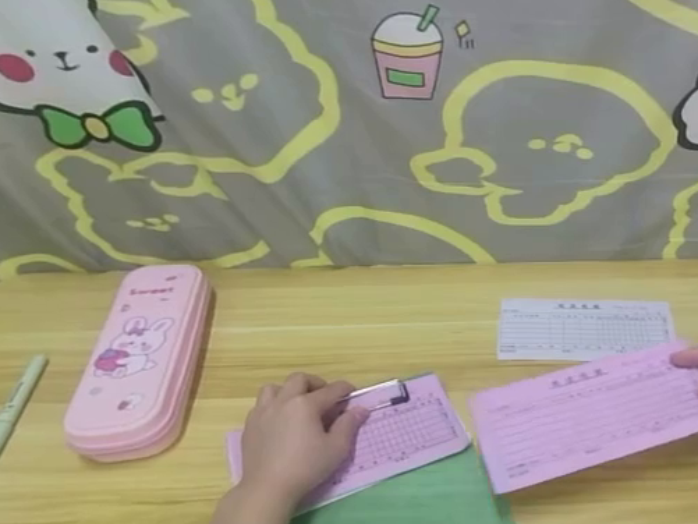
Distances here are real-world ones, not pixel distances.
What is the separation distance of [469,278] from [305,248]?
16.6 cm

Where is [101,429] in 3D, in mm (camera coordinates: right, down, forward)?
(-173, 136, 526)

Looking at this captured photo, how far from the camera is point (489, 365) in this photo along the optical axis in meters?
0.557

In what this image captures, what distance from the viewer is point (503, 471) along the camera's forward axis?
0.415 meters

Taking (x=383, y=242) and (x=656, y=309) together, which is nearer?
(x=656, y=309)

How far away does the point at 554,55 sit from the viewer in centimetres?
50.8

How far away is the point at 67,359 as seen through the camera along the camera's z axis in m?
0.673

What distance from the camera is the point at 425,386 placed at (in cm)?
54.2

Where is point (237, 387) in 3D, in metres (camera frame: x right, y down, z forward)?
(-0.092, 0.120, 0.591)

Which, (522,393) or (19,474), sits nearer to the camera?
(522,393)

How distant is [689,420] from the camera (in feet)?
1.313

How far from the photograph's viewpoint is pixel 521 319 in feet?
1.945

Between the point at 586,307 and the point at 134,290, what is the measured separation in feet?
1.347

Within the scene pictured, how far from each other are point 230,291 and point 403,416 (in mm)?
264

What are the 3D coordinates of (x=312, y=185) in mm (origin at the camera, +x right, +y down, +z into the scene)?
(-31, -77, 636)

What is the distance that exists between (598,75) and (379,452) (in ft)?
1.234

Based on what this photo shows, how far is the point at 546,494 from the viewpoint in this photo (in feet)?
1.449

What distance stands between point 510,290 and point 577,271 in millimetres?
76

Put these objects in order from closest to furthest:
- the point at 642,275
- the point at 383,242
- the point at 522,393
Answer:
1. the point at 522,393
2. the point at 642,275
3. the point at 383,242

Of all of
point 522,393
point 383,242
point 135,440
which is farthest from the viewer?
point 383,242

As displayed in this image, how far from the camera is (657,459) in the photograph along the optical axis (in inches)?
17.41

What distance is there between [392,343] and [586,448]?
0.759 ft
